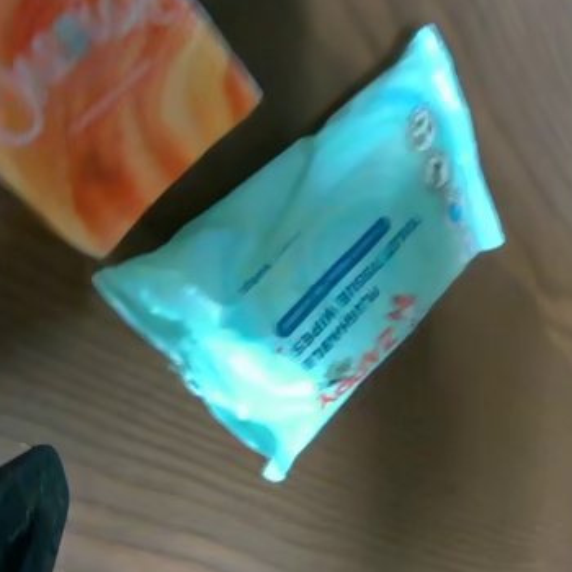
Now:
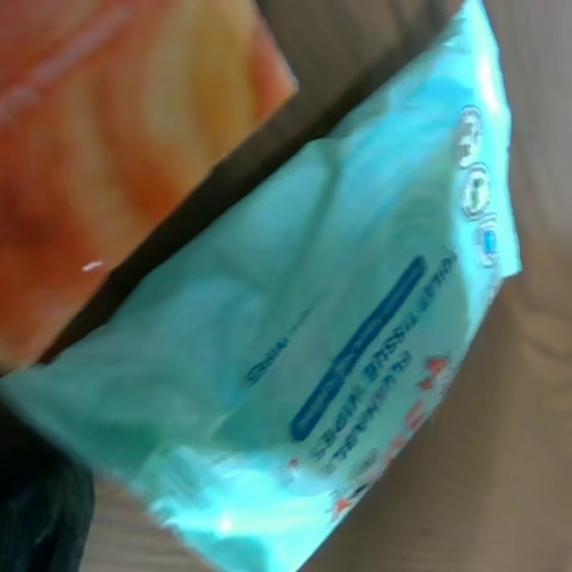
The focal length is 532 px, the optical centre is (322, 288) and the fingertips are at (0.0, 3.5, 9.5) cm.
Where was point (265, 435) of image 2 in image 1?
[257, 329]
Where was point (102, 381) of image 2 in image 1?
[149, 281]
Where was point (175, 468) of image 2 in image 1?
[197, 346]
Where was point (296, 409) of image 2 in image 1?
[281, 315]
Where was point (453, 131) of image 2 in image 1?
[405, 125]
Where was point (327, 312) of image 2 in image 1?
[304, 250]
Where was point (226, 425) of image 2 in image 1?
[229, 320]
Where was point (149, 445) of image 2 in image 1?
[182, 332]
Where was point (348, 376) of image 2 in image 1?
[324, 299]
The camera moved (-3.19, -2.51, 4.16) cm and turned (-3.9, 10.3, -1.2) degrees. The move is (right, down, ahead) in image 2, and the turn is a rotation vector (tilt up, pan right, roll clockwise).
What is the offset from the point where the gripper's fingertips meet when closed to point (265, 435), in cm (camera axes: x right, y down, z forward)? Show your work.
In image 1: (257, 329)
Lens distortion: small
With the camera's turn undone = (257, 329) rotated by (3.9, -10.3, 1.2) degrees = (156, 291)
Disparity in y = 291 - 435 = -144 px
Pixels from centre = 291 - 288 = 3 px
Depth = (focal length · move down - pixels from centre · move ahead) / disparity = (532 · (-2.51) - 3 · 4.16) / (-144) = (-1335.32 - 12.48) / (-144) = -1347.8 / (-144) = 9.4 cm
Right of the camera = (x - centre x) · depth / focal length = (265 - 322) · 9.4 / 532 = -1.0 cm
Down from the camera = (y - centre y) · depth / focal length = (435 - 288) · 9.4 / 532 = 2.6 cm
Offset = (right, down, depth) - fingertips = (-1.0, 2.6, 9.4) - (0.0, 3.5, 9.5) = (-1.0, -0.9, -0.1) cm
Would the fingertips close on that exact spot? yes
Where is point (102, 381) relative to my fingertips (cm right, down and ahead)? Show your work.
In image 1: (149, 281)
Lens distortion: small
With the camera's turn undone = (149, 281) rotated by (3.9, -10.3, 1.2) degrees = (35, 238)
Disparity in y = 238 - 381 = -143 px
Pixels from centre = 238 - 288 = -50 px
Depth = (focal length · move down - pixels from centre · move ahead) / disparity = (532 · (-2.51) - (-50) · 4.16) / (-143) = (-1335.32 - (-208)) / (-143) = -1127.32 / (-143) = 7.9 cm
Right of the camera = (x - centre x) · depth / focal length = (102 - 322) · 7.9 / 532 = -3.3 cm
Down from the camera = (y - centre y) · depth / focal length = (381 - 288) · 7.9 / 532 = 1.4 cm
Offset = (right, down, depth) - fingertips = (-3.3, 1.4, 7.9) - (0.0, 3.5, 9.5) = (-3.3, -2.1, -1.6) cm
Would the fingertips close on that exact spot? no
